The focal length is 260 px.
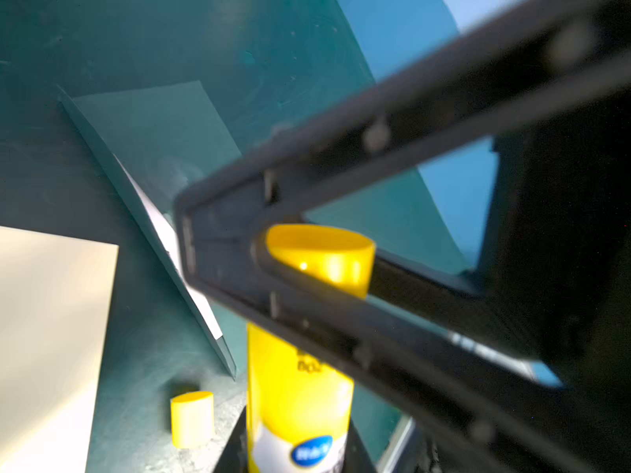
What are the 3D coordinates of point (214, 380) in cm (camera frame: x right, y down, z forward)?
(-7.4, 9.8, 18.1)

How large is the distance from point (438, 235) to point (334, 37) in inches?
12.34

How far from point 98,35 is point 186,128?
0.274 feet

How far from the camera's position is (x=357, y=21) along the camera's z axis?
0.419m

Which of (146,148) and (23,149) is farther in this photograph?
(146,148)

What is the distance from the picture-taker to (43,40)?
0.561ft

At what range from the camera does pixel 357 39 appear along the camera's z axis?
0.426 meters

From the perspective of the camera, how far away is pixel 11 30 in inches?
6.36

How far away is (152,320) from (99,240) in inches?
2.36

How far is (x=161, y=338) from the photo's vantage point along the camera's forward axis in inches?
6.62

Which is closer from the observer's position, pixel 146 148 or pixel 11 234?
pixel 11 234

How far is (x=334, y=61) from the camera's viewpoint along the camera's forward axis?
0.378m

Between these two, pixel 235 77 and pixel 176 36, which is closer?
pixel 176 36

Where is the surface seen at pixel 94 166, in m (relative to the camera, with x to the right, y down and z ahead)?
(-0.151, -0.045, 0.170)

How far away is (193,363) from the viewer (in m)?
0.176

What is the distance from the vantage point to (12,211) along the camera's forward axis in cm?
13.9

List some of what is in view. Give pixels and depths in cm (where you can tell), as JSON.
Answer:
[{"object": "glue stick", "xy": [298, 380]}, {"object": "cap", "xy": [192, 417], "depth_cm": 15.4}]

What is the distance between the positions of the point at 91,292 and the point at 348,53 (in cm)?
41.9
